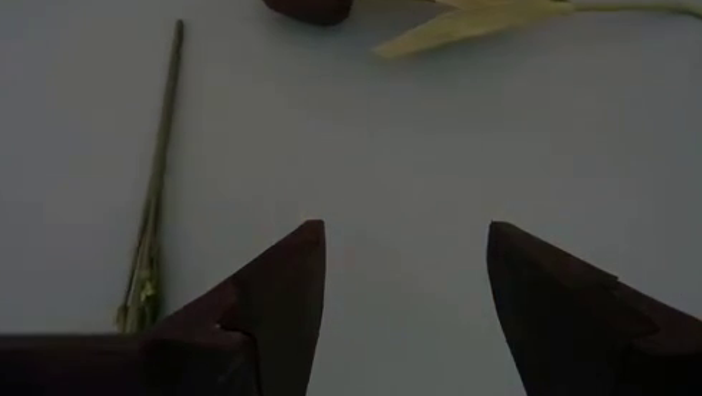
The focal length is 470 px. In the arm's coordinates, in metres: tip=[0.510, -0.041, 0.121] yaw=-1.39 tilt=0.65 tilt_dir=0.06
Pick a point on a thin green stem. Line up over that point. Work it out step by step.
Thin green stem: at (155, 190)
Where the gripper would land: (371, 276)
Offset right in the image ≈ -0.100 m
Offset up in the image ≈ 0.037 m
Image right, in the arm's axes = (cos(yaw), sin(yaw)) = (cos(-1.39), sin(-1.39)) = (0.180, -0.984)
Image up, in the arm's axes = (-sin(yaw), cos(yaw)) = (0.984, 0.180)
Move = offset right × image right + offset up × image up = -0.100 × (0.180, -0.984) + 0.037 × (0.984, 0.180) = (0.018, 0.105) m
Goal = tip + move = (0.510, -0.041) + (0.018, 0.105) = (0.528, 0.064) m
Distance to move = √(0.018² + 0.105²) = 0.107 m
Lined up already (within 0.02 m)? 0.107 ≥ 0.02, so no
